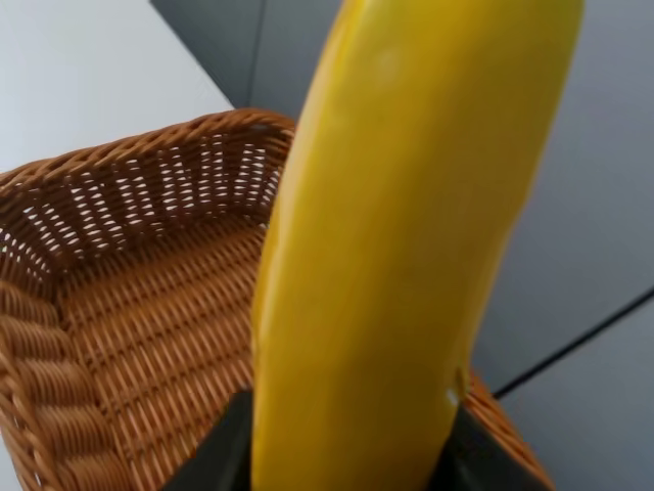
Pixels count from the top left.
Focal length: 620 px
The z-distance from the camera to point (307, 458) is 77 mm.
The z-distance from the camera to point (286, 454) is 78 mm.
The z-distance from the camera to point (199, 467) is 77 mm.
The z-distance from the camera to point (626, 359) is 496 mm.
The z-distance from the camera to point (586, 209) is 470 mm.
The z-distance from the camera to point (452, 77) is 61 mm.
